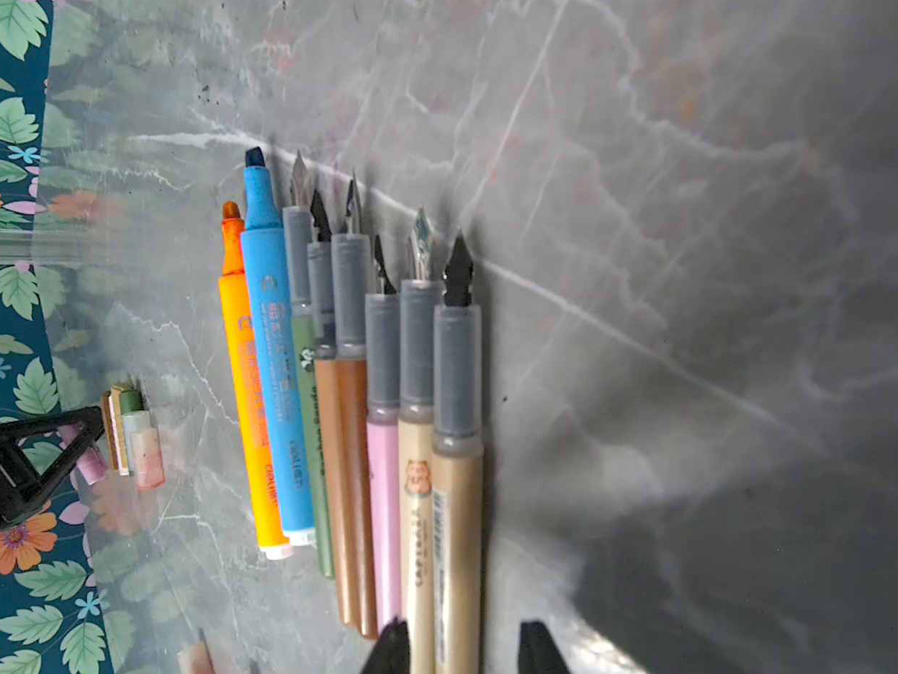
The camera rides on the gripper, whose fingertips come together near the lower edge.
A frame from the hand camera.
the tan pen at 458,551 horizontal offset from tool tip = Right 1mm.
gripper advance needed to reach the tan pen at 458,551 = 20mm.
